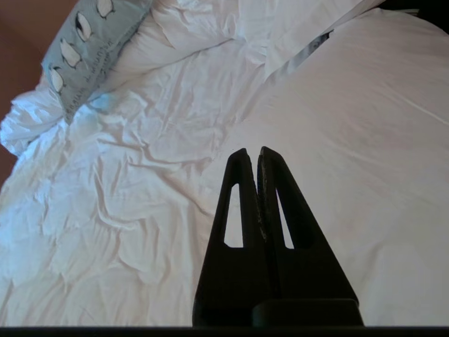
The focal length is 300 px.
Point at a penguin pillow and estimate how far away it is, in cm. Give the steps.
Position in the image: (101, 25)
Opposite edges: (60, 28), (113, 64)
Size in the image = sqrt((113 - 60)**2 + (64 - 28)**2) = 64 px
True size ~ 22.5 cm
Distance = focal length * true size / size in the image = 300 * 22.5 / 64 = 105.5 cm
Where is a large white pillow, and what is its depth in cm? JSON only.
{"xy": [307, 19], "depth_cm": 57.2}
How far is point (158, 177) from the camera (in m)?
0.793
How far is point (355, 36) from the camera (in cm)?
55.1
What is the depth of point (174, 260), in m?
0.617
